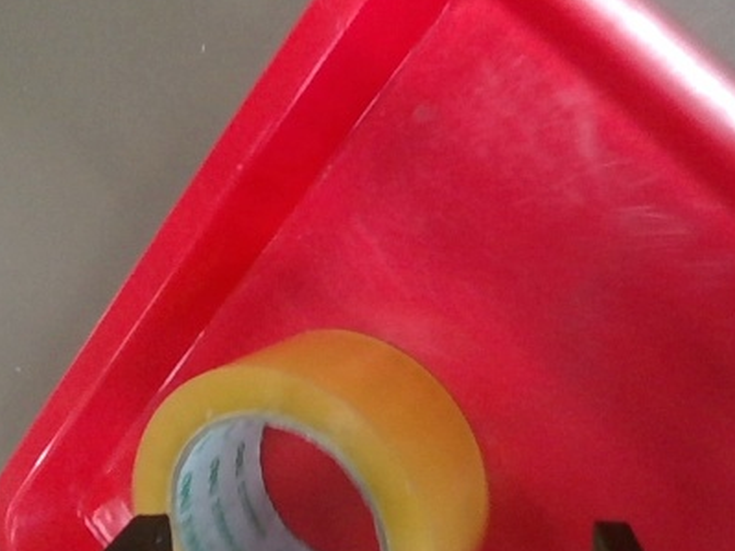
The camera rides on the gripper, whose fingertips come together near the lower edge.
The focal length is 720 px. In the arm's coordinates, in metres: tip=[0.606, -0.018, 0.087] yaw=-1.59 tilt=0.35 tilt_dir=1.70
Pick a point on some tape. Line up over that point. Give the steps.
Tape: pixel (393, 439)
Spot straight below the gripper: (491, 408)
Error right in the image ≈ -0.018 m
Error up in the image ≈ 0.004 m
Image right, in the arm's axes = (cos(yaw), sin(yaw)) = (cos(-1.59), sin(-1.59)) = (-0.019, -1.000)
Image up, in the arm's axes = (-sin(yaw), cos(yaw)) = (1.000, -0.019)
Move = error right × image right + error up × image up = -0.018 × (-0.019, -1.000) + 0.004 × (1.000, -0.019) = (0.004, 0.018) m
Goal = tip + move = (0.606, -0.018) + (0.004, 0.018) = (0.610, 0.000) m
Length of the move = √(0.004² + 0.018²) = 0.018 m
Lined up already (within 0.02 m)? 0.018 < 0.02, so yes
